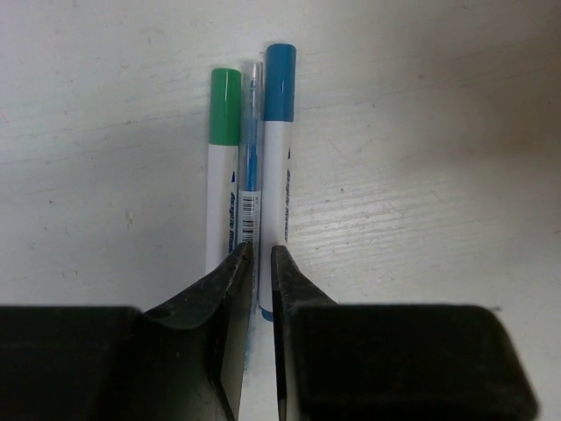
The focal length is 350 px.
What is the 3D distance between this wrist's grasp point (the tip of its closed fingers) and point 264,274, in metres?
0.018

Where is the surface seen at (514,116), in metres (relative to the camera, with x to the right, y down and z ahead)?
(0.117, -0.047, 0.165)

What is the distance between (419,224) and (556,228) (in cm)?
7.9

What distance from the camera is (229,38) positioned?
0.468ft

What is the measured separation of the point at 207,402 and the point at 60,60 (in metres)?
0.142

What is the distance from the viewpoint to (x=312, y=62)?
0.489ft

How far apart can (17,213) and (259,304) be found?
0.382 feet

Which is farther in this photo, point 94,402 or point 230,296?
point 230,296

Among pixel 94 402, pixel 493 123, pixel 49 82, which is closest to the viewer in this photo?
pixel 94 402

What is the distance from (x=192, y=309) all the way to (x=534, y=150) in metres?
0.184

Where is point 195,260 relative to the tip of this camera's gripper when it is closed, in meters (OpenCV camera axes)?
(-0.032, 0.006, 0.014)

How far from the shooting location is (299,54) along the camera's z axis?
5.80 inches

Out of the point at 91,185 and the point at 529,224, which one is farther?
the point at 529,224

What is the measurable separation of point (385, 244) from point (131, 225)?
123 mm

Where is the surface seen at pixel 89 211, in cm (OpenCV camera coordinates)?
(-8.2, -0.1, 15.3)

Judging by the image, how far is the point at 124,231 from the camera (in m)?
0.157

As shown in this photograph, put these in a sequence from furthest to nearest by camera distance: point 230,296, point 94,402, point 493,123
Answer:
point 493,123 > point 230,296 > point 94,402

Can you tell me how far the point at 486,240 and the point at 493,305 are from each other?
4.0cm

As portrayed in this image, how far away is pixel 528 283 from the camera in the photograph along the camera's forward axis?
0.625 feet

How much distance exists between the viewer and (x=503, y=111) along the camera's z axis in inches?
6.46

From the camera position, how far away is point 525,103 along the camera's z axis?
164 millimetres

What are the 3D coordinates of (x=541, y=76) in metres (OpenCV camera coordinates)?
(0.127, -0.065, 0.162)

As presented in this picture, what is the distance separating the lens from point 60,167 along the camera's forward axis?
0.484 ft

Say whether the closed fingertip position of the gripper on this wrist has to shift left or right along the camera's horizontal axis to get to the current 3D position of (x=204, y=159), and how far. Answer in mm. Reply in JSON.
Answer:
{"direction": "left", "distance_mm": 25}

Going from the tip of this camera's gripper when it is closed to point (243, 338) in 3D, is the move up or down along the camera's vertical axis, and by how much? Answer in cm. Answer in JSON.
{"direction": "down", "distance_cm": 2.6}

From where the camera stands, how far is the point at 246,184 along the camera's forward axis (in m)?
0.151

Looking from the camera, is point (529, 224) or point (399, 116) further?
point (529, 224)
